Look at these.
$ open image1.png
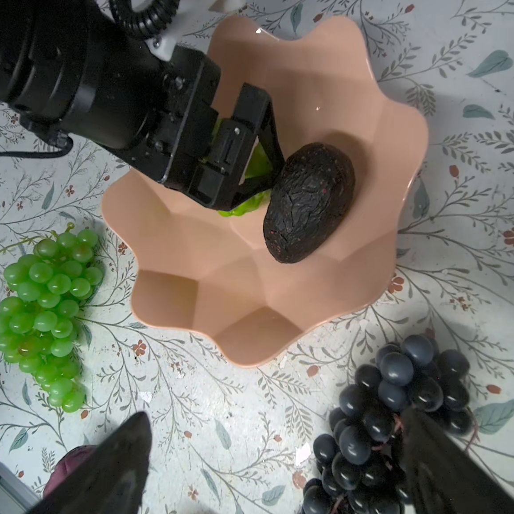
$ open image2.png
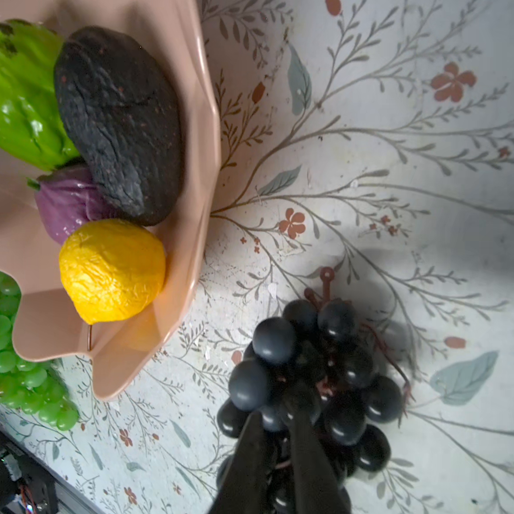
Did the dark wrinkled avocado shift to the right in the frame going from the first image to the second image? No.
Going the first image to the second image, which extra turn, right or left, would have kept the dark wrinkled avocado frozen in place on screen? Left.
